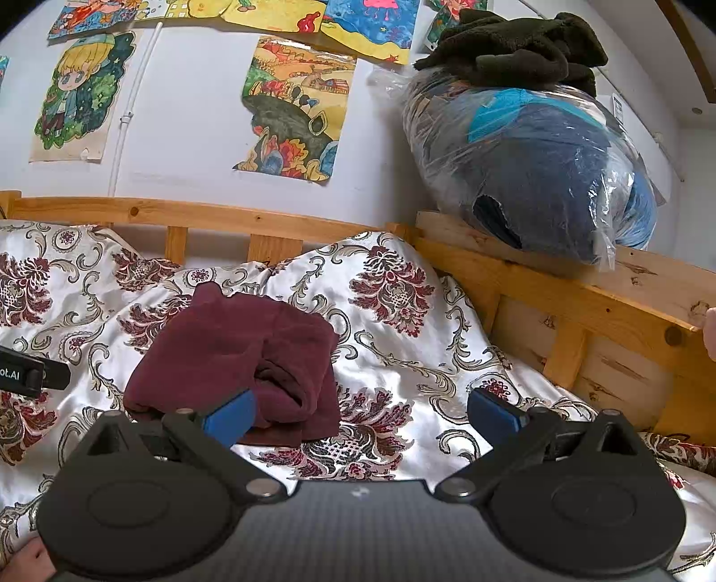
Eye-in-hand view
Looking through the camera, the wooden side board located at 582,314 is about 14.0 in away.
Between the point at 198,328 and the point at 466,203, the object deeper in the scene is the point at 466,203.
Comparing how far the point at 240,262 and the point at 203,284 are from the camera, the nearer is the point at 203,284.
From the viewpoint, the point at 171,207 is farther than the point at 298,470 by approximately 12.4 in.
